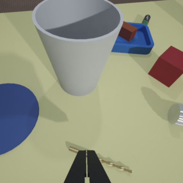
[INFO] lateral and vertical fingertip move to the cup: 1 centimeter left, 9 centimeters up
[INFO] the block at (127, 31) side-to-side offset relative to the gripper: 8 centimeters right
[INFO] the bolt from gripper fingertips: 12 centimeters
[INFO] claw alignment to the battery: 14 centimeters right, 18 centimeters up
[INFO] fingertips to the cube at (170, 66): 17 centimeters
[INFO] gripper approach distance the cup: 1 centimeter
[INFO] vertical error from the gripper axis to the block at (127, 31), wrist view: 14 centimeters up
